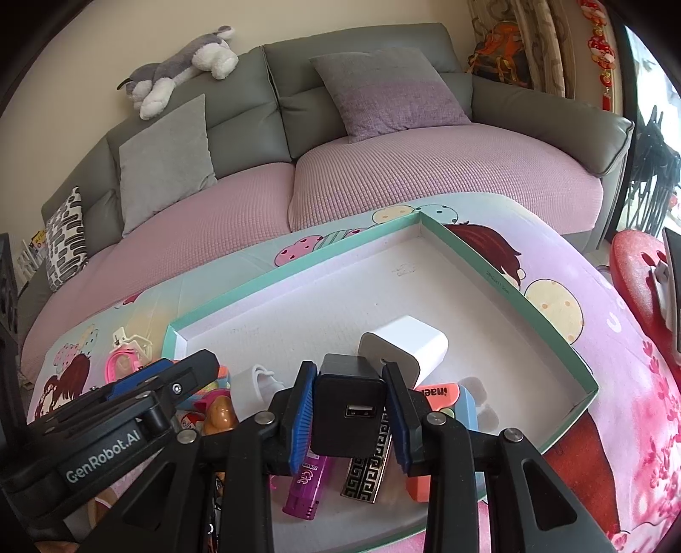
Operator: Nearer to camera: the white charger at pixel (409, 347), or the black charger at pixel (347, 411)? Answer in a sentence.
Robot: The black charger is nearer.
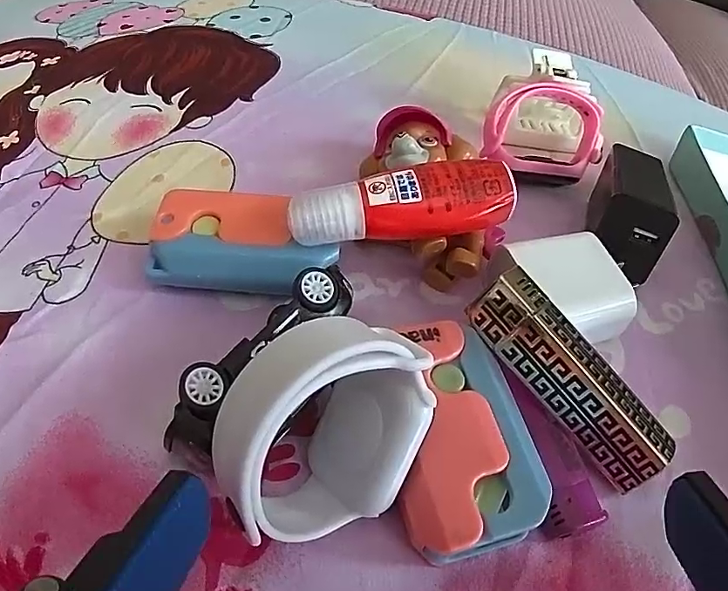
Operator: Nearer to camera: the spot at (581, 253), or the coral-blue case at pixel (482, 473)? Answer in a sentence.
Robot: The coral-blue case at pixel (482, 473) is nearer.
